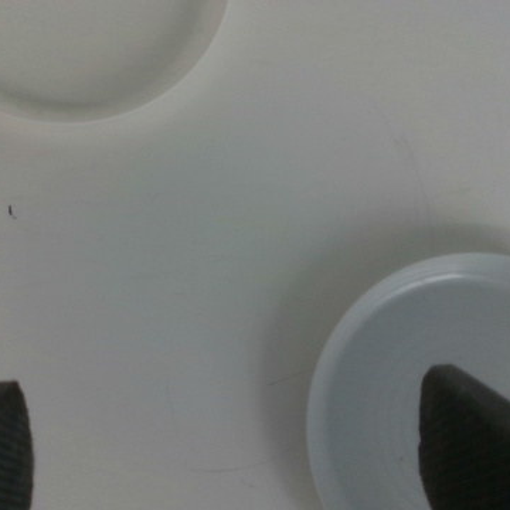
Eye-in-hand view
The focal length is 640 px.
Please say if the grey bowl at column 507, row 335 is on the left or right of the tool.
right
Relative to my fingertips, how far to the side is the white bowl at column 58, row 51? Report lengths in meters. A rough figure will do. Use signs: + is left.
0.09
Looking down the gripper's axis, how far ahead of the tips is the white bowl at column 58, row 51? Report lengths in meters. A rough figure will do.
0.28
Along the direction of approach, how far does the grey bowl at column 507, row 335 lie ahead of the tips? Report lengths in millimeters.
209
